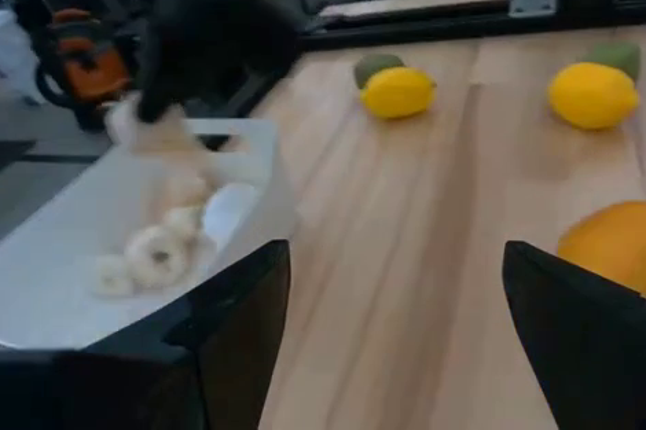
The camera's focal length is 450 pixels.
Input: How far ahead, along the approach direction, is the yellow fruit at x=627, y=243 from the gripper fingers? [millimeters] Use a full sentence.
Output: The remaining forward travel before the fingers are even with the yellow fruit at x=627, y=243 is 94 millimeters.
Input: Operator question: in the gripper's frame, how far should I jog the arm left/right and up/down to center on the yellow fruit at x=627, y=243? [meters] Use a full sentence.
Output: The sideways and vertical offset from the gripper's axis to the yellow fruit at x=627, y=243 is 0.117 meters to the right and 0.043 meters down.
